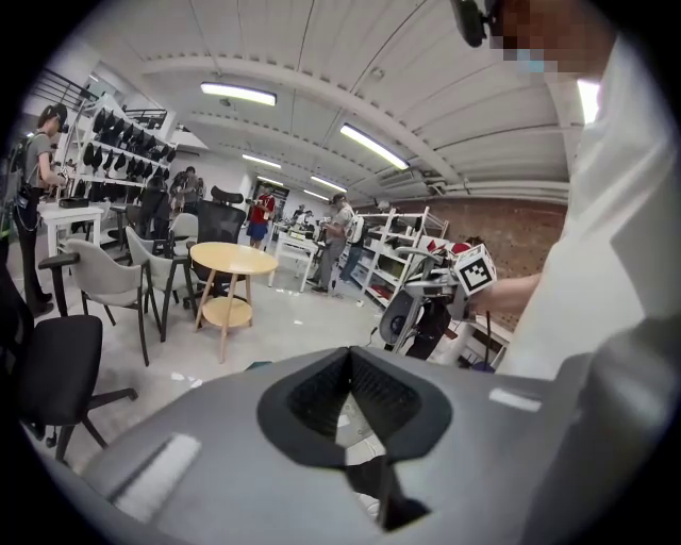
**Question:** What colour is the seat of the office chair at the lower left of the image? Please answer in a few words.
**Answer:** The seat is black.

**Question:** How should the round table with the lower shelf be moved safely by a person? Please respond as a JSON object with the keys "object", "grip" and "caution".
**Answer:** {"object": "round table with a lower shelf", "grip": "Hold opposite sides of the tabletop with both hands and lift evenly.", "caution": "Keep the table upright and avoid striking its legs against the nearby chairs."}

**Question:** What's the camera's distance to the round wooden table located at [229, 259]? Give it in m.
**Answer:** 0.86 m

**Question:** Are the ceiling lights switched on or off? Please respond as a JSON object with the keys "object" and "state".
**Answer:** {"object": "ceiling lights", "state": "on"}

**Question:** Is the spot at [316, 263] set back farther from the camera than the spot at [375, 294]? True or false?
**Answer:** True

